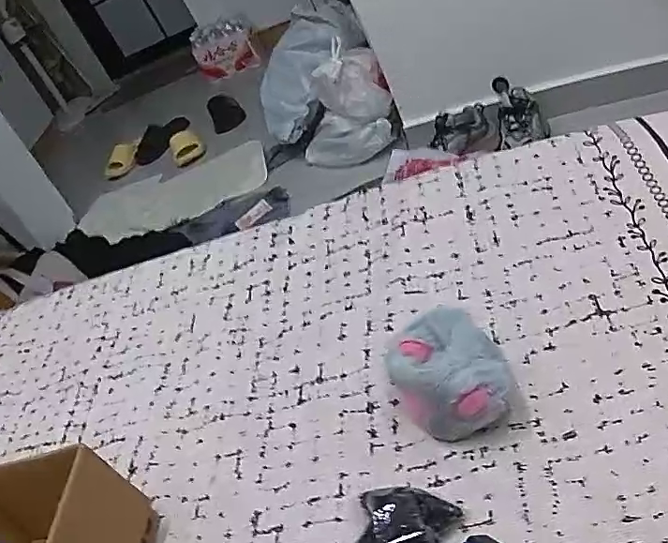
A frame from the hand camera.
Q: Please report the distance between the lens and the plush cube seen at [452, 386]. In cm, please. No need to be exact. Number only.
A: 44
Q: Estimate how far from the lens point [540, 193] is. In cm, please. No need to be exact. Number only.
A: 64
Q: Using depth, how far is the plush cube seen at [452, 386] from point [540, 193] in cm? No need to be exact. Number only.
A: 28
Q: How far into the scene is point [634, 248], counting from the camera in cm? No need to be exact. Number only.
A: 54
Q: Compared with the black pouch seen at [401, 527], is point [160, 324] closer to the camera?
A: No.
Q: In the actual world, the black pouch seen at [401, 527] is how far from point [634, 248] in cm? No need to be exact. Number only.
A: 31
